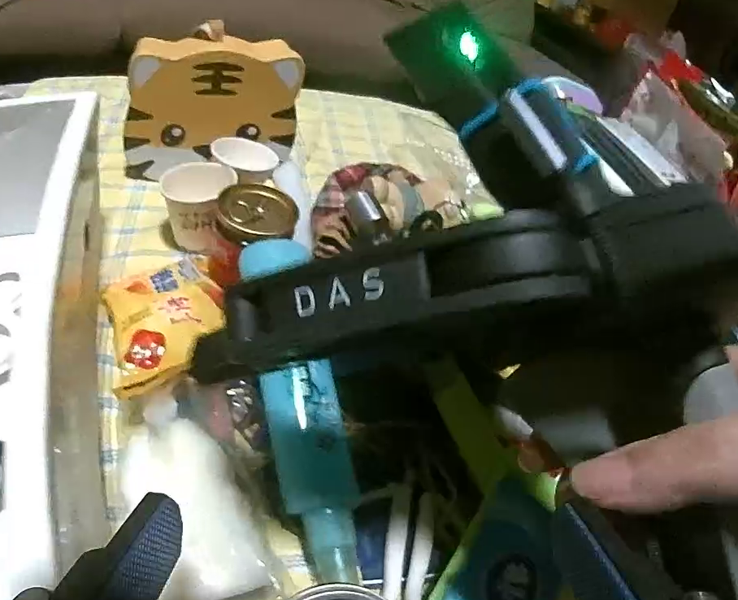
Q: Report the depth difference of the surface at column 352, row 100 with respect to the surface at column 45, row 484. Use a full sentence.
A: The surface at column 352, row 100 sits deeper in the scene than the surface at column 45, row 484, by 0.488 m.
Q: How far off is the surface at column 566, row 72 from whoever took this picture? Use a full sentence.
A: Along the camera's viewing axis, the surface at column 566, row 72 is 1.315 m out.
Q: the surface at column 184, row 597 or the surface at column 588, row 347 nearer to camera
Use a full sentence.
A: From the camera's viewpoint, the closer of the surface at column 184, row 597 and the surface at column 588, row 347 is the surface at column 588, row 347.
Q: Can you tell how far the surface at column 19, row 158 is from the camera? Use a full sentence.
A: The z-distance from the camera to the surface at column 19, row 158 is 0.245 m.
